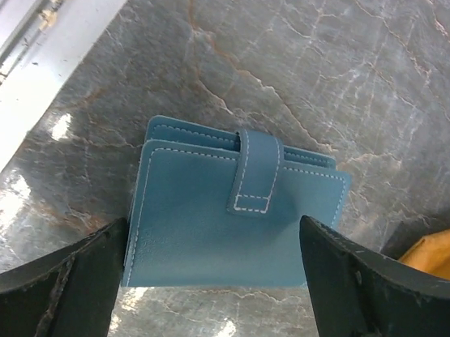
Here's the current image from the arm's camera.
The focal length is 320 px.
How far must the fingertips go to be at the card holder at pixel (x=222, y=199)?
Around 0.6 inches, I'd say.
